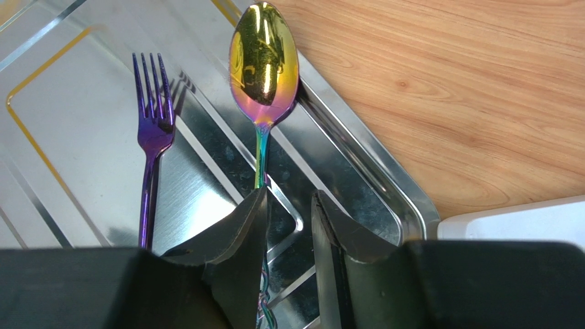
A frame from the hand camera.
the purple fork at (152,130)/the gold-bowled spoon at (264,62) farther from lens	The purple fork
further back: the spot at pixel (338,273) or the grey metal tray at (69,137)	The grey metal tray at (69,137)
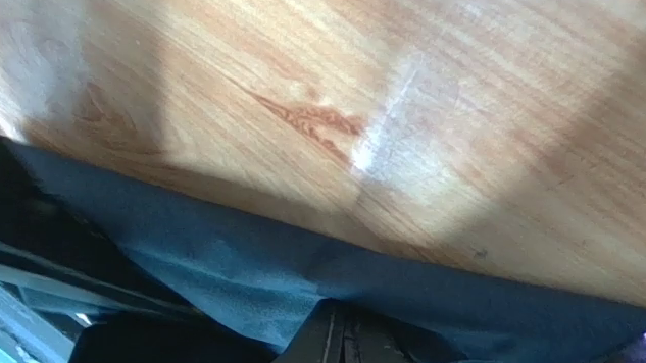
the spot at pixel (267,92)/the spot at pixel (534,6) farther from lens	The spot at pixel (267,92)
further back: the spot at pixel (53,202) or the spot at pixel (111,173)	The spot at pixel (111,173)
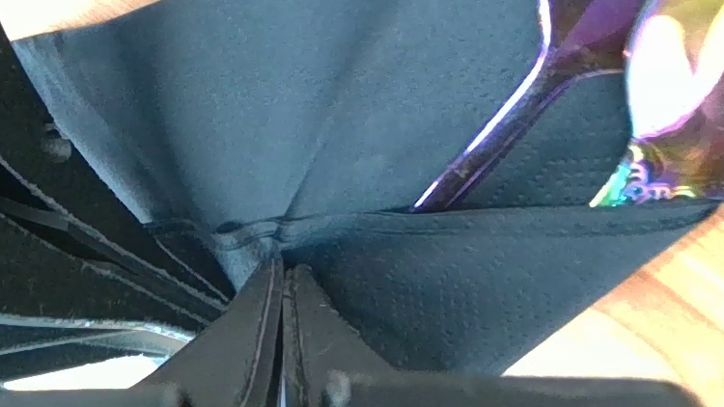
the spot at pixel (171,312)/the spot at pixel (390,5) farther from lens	The spot at pixel (171,312)
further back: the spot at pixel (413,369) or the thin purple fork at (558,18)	The spot at pixel (413,369)
